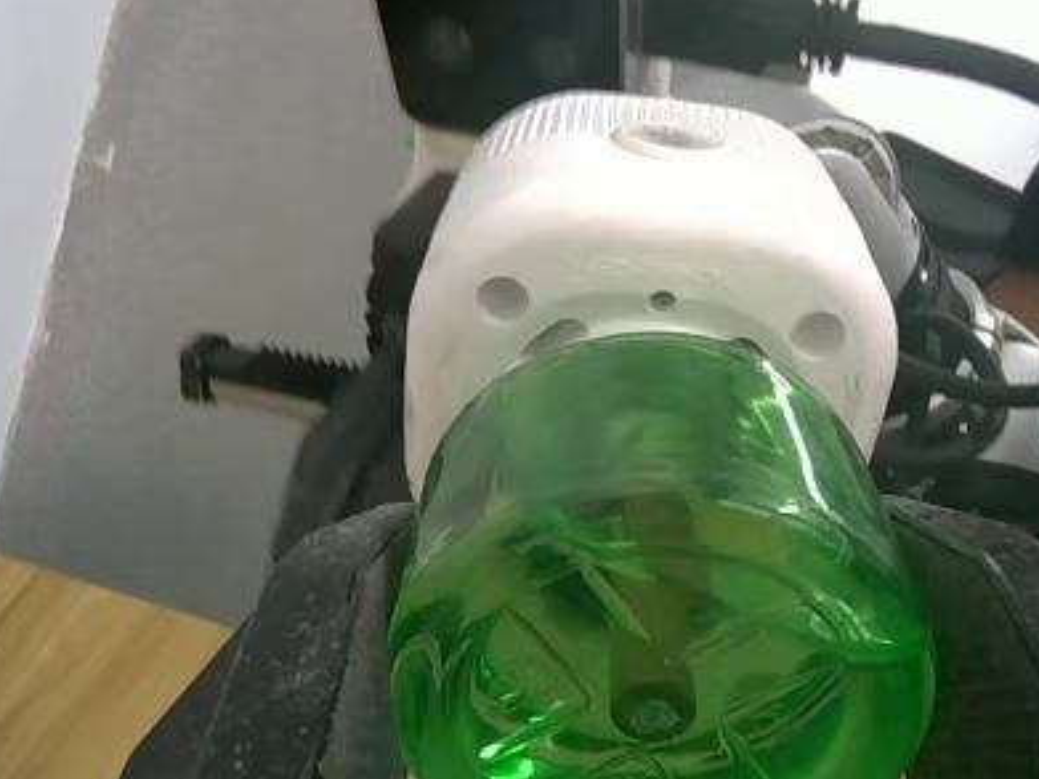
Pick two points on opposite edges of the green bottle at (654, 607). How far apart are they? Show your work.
Real span ≈ 4.0 cm
Opposite edges: (397, 607), (918, 607)
Apparent span = 918 − 397 = 521 px
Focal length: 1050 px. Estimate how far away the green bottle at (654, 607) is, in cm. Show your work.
Distance = focal length × real span ÷ apparent span = 1050 × 4.0 ÷ 521 = 8.1 cm
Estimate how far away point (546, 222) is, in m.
0.111
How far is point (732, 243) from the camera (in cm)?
11.0
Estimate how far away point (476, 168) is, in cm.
12.8
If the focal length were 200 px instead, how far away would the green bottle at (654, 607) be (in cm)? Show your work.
Distance = focal length × real span ÷ apparent span = 200 × 4.0 ÷ 521 = 1.5 cm
